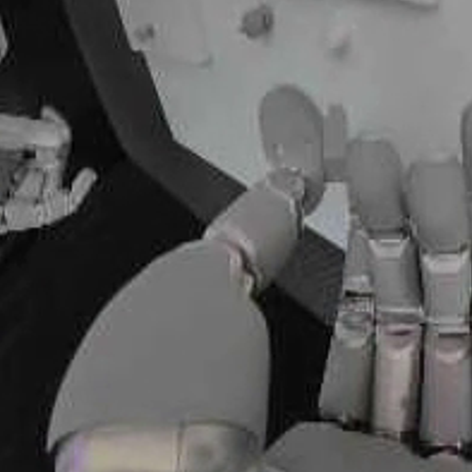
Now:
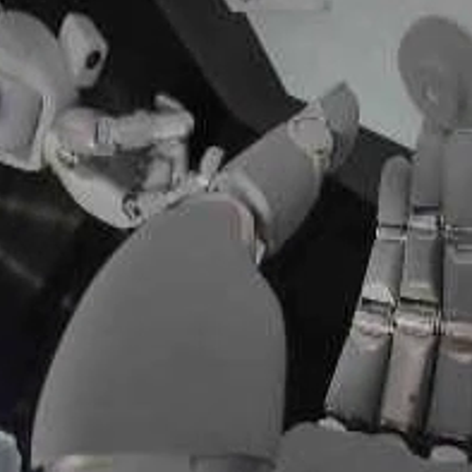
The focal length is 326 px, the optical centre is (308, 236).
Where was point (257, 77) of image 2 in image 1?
[146, 117]
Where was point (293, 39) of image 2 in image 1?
[179, 86]
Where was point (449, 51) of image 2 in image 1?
[293, 113]
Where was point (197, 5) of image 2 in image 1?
[103, 35]
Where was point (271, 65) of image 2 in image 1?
[159, 108]
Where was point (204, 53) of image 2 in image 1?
[103, 83]
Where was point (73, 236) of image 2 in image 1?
out of view
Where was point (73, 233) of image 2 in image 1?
out of view
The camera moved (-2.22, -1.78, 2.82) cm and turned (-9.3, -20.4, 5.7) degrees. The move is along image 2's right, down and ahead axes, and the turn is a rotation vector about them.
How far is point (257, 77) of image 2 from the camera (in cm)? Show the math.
Same point in image 1: (146, 117)
Lens distortion: too large to triangulate
Depth ≈ 46.3 cm
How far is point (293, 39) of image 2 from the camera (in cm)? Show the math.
Same point in image 1: (179, 86)
Lens distortion: too large to triangulate
Depth ≈ 29.2 cm
